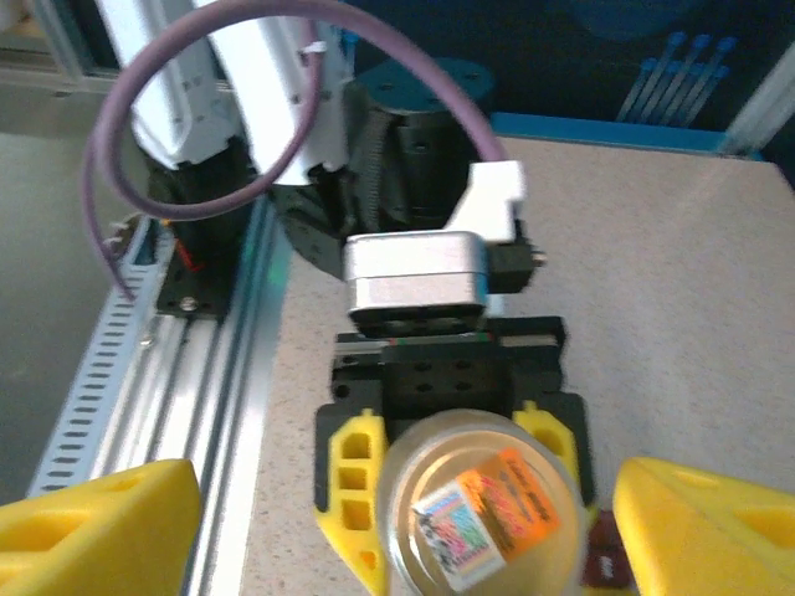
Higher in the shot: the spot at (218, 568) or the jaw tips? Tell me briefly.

The jaw tips are higher in the shot.

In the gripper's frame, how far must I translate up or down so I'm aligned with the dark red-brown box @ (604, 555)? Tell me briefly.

It's 0.271 metres down in the gripper's frame.

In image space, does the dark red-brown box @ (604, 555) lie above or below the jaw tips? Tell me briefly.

The dark red-brown box @ (604, 555) appears below the jaw tips in the image.

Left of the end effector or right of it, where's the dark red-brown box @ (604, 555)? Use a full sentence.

Measured against the claw, the dark red-brown box @ (604, 555) lies right.

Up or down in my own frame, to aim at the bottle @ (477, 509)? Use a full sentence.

Aiming the end effector at the bottle @ (477, 509) requires, in the camera image, a move down.

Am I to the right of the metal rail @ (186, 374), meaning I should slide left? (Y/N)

Y

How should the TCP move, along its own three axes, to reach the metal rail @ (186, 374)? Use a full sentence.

Move the gripper 0.200 metres left, 0.186 metres down and 0.304 metres forward.

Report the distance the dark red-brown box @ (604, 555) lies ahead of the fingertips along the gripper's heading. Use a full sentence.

The axial distance from the jaws to the dark red-brown box @ (604, 555) is 0.182 metres.

